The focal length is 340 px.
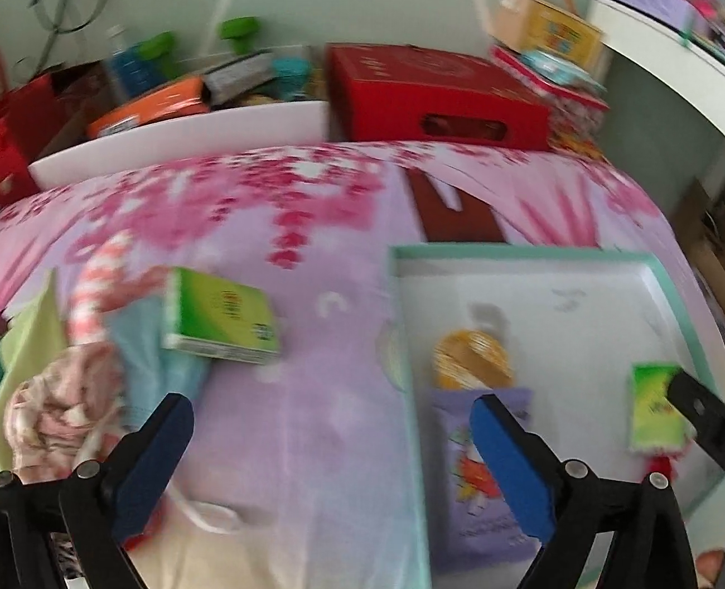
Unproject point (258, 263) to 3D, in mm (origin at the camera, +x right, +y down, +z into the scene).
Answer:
(-76, -23, 245)

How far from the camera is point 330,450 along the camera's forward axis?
0.572ft

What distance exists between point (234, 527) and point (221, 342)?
0.10m

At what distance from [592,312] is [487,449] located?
218 mm

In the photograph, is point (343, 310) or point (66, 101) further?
point (66, 101)

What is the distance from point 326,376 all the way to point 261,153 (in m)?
0.26

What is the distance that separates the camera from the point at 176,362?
16.7 cm

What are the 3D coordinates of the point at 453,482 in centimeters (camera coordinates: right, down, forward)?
(4.8, 9.3, 14.9)

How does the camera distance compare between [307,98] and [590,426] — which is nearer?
[590,426]

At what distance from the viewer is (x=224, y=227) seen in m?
0.26

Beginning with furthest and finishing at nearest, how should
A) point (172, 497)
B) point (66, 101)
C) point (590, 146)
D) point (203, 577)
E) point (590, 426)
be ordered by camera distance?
point (590, 146)
point (66, 101)
point (590, 426)
point (172, 497)
point (203, 577)

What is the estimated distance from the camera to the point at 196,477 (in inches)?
6.07

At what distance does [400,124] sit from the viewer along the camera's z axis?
417 millimetres

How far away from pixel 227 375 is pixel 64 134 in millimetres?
508

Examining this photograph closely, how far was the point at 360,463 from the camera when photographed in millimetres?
172

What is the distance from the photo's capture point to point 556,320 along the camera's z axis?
0.24 meters

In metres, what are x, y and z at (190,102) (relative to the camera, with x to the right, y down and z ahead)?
(-0.181, -0.212, 0.295)

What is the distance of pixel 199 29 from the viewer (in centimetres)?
43.4

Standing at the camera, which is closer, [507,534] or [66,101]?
[507,534]

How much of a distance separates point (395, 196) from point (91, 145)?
0.37 m

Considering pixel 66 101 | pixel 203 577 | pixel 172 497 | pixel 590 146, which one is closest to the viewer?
pixel 203 577

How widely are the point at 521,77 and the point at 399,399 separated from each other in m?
0.62

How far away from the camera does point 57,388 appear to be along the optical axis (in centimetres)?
11.8
